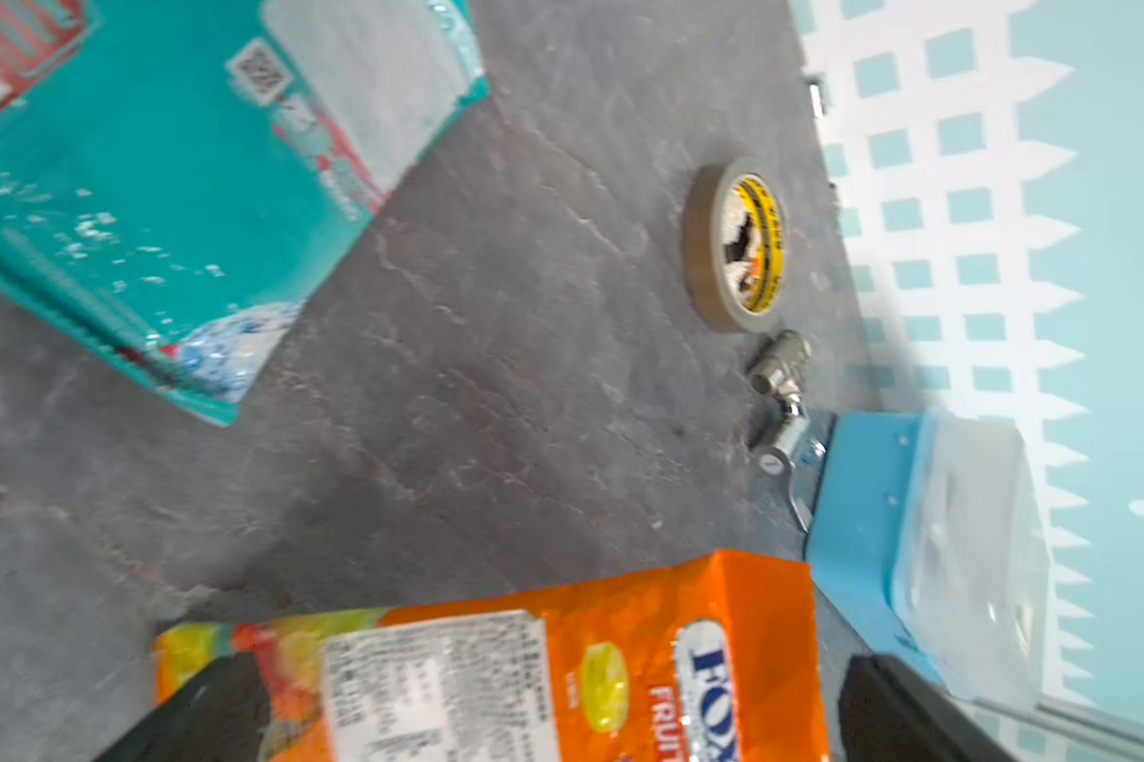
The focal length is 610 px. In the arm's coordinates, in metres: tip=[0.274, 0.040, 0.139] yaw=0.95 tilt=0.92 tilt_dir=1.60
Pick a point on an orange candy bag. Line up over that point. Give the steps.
Orange candy bag: at (572, 748)
Where the gripper would land: (236, 545)
Gap right in the image ≈ 0.039 m
Gap up in the image ≈ -0.034 m
Image right, in the arm's axes = (cos(yaw), sin(yaw)) = (cos(0.95), sin(0.95)) = (0.582, 0.813)
Image up, in the arm's axes = (-sin(yaw), cos(yaw)) = (-0.813, 0.582)
Move = gap right · image right + gap up · image up = 0.039 · (0.582, 0.813) + (-0.034) · (-0.813, 0.582) = (0.050, 0.012) m
New position = tip + move = (0.274, 0.040) + (0.050, 0.012) = (0.324, 0.052) m
Length of the move = √(0.050² + 0.012²) = 0.051 m
Lined up before moving (within 0.02 m)? 0.051 ≥ 0.02, so no
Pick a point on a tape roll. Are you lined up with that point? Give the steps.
Tape roll: at (736, 234)
Where the gripper would land: (236, 545)
Gap right in the image ≈ 0.283 m
Gap up in the image ≈ 0.129 m
Image right, in the arm's axes = (cos(yaw), sin(yaw)) = (cos(0.95), sin(0.95)) = (0.582, 0.813)
Image up, in the arm's axes = (-sin(yaw), cos(yaw)) = (-0.813, 0.582)
Move = gap right · image right + gap up · image up = 0.283 · (0.582, 0.813) + 0.129 · (-0.813, 0.582) = (0.060, 0.305) m
New position = tip + move = (0.274, 0.040) + (0.060, 0.305) = (0.334, 0.345) m
Length of the move = √(0.060² + 0.305²) = 0.311 m
Lined up (within 0.02 m)? 0.311 ≥ 0.02, so no
